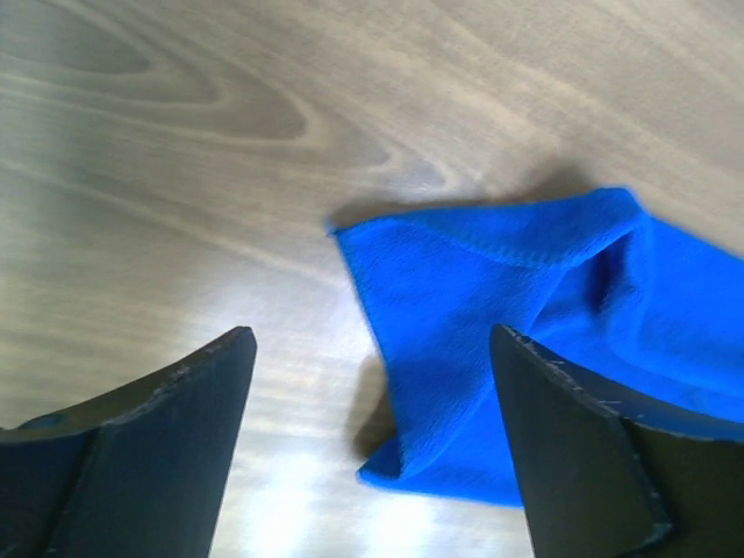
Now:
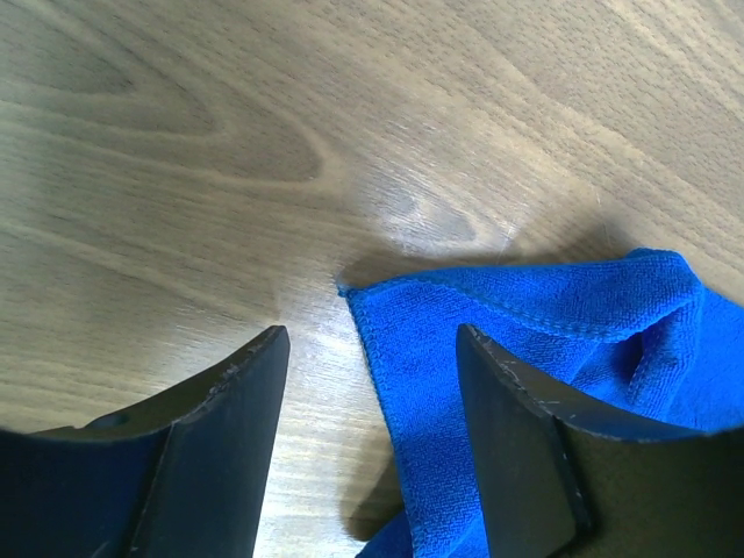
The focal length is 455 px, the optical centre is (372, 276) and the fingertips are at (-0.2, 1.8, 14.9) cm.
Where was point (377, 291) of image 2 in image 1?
[360, 232]
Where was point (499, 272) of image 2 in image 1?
[467, 213]
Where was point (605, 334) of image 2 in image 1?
[560, 261]
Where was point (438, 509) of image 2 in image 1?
[423, 421]
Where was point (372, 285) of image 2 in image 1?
[355, 226]
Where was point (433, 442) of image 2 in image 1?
[420, 367]
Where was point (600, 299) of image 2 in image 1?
[557, 231]
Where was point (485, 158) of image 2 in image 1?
[447, 113]
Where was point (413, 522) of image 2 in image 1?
[400, 433]
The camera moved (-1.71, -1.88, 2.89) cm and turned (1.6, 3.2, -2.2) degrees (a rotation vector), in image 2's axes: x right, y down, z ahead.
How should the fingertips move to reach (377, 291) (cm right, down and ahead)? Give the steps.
In image 1: (360, 232)
Lens distortion: small
Without the rotation = (360, 232) rotated by (-1.6, -3.2, 2.2) degrees = (336, 244)
Shift in y = 244 - 291 = -47 px
Pixels from centre = 244 - 276 = -32 px
Depth = (focal length · move down - pixels from centre · move ahead) / shift = (455 · (-1.88) - (-32) · 2.89) / (-47) = (-855.4 - (-92.48)) / (-47) = -762.92 / (-47) = 16.2 cm
Right of the camera = (x - centre x) · depth / focal length = (377 - 372) · 16.2 / 455 = 0.2 cm
Down from the camera = (y - centre y) · depth / focal length = (291 - 276) · 16.2 / 455 = 0.5 cm
From the fingertips = (right, down, depth) - fingertips = (0.2, 0.5, 16.2) - (-0.2, 1.8, 14.9) = (0.4, -1.3, 1.3) cm
Between the fingers? no
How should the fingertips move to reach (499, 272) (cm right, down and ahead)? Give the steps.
In image 1: (467, 213)
Lens distortion: small
Without the rotation = (467, 213) rotated by (-1.6, -3.2, 2.2) degrees = (443, 230)
Shift in x = 443 - 499 = -56 px
Pixels from centre = 443 - 372 = 71 px
Depth = (focal length · move right - pixels from centre · move ahead) / shift = (455 · (-1.71) - 71 · 2.89) / (-56) = (-778.05 - 205.19) / (-56) = -983.24 / (-56) = 17.6 cm
Right of the camera = (x - centre x) · depth / focal length = (499 - 372) · 17.6 / 455 = 4.9 cm
Down from the camera = (y - centre y) · depth / focal length = (272 - 276) · 17.6 / 455 = -0.2 cm
From the fingertips = (right, down, depth) - fingertips = (4.9, -0.2, 17.6) - (-0.2, 1.8, 14.9) = (5.1, -2.0, 2.7) cm
Between the fingers? no
